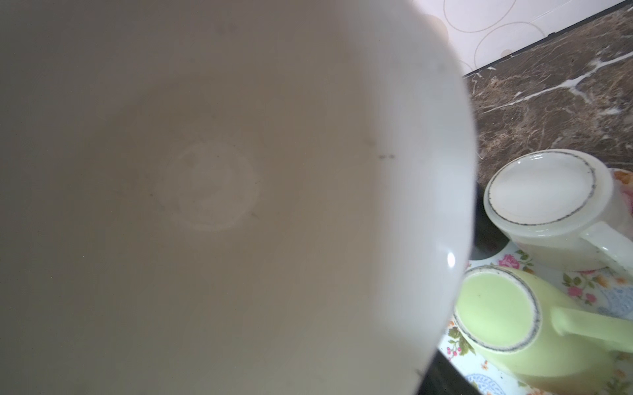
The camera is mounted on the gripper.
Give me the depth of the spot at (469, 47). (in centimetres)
43.4 cm
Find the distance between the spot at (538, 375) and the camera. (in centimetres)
15.2 cm
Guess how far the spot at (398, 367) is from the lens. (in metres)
0.066 m
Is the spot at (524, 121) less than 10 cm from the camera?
no
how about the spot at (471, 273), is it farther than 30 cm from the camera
no
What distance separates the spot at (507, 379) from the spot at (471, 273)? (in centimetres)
12.4 cm
